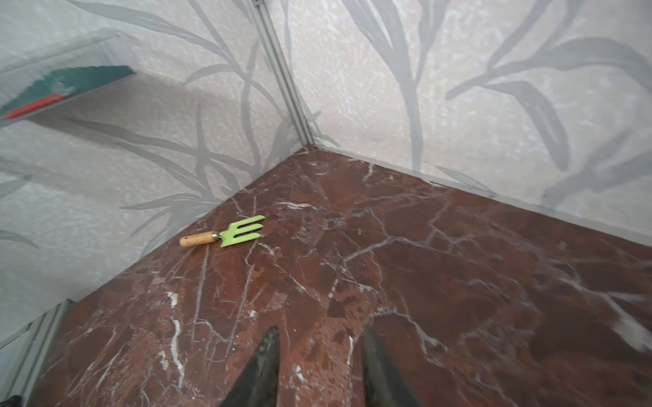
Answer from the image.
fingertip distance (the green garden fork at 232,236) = 433 millimeters
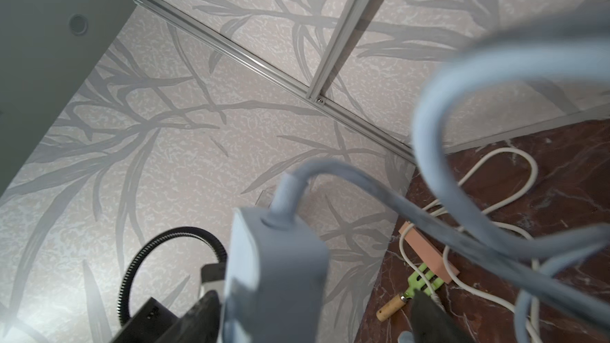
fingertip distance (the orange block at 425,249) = 448 millimeters
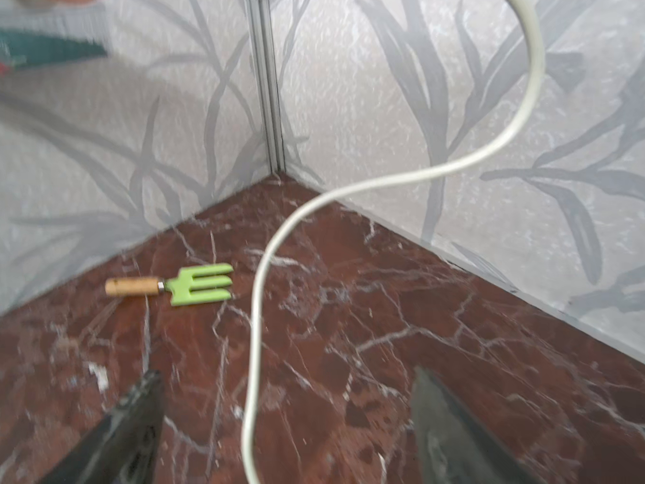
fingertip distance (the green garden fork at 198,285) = 435 millimeters
